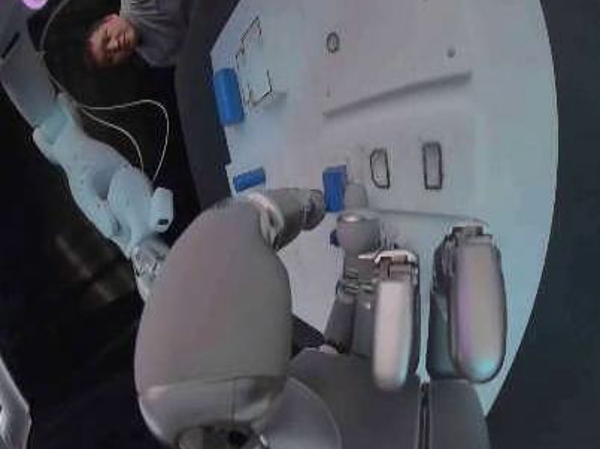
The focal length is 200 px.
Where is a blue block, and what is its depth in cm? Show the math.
Position in the image: (229, 103)
Opposite edges: (223, 69), (232, 123)
Size in pixels = √((232 - 223)² + (123 - 69)²) = 55 px
True size ≈ 6.4 cm
Distance from the camera = focal length · true size / size in pixels = 200 · 6.4 / 55 = 23.3 cm
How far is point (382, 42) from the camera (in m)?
0.102
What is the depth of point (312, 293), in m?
0.269
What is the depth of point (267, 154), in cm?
23.7
